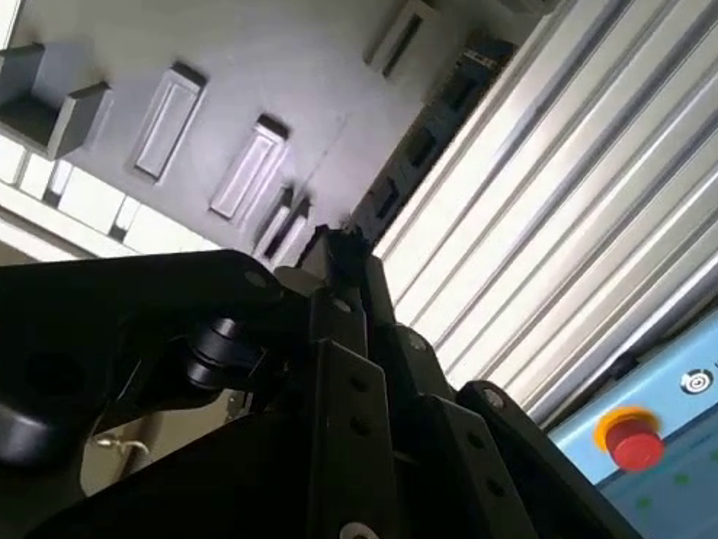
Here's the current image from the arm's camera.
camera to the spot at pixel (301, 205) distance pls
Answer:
12.0 in.
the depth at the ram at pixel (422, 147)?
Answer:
Close to 5.9 in.
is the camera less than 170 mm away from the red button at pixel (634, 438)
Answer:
nope
